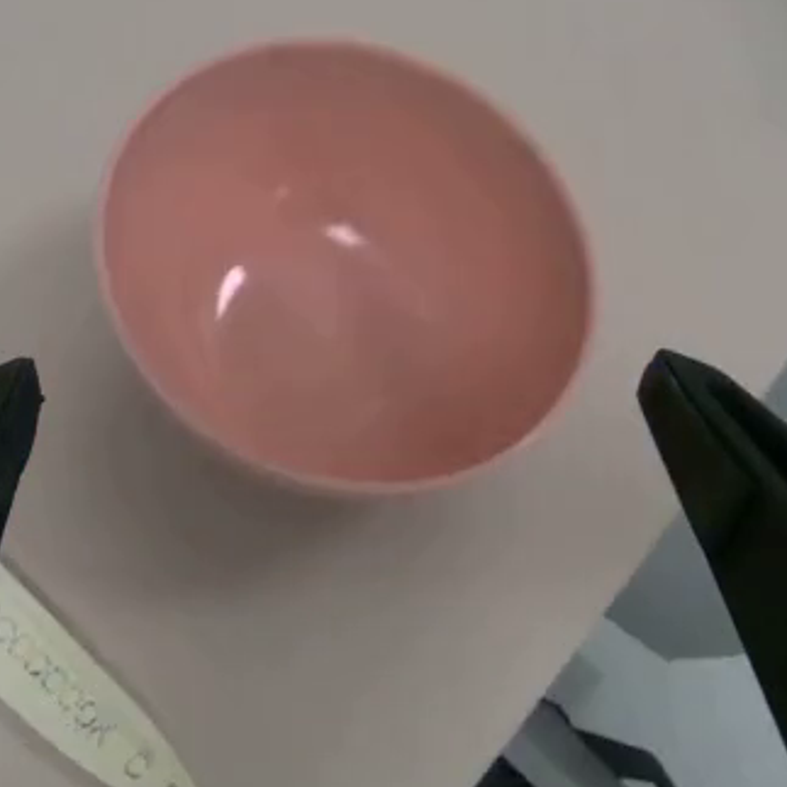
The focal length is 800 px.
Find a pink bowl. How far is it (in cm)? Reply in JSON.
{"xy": [344, 261], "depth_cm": 29.6}
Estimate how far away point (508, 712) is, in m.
0.261
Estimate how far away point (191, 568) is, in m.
0.259
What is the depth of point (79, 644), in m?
0.245
